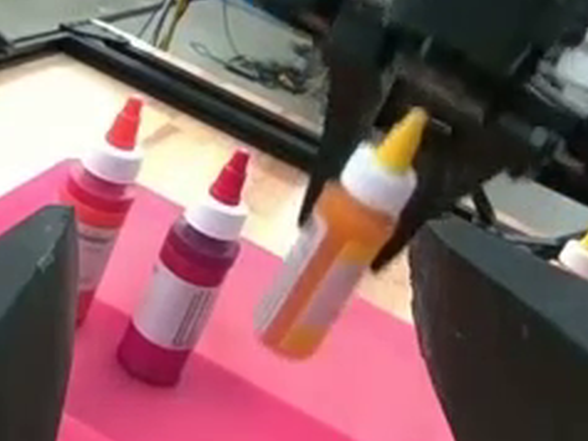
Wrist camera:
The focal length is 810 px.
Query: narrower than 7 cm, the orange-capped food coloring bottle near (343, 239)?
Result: Yes
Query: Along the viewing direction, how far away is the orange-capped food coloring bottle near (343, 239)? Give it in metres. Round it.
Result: 0.33 m
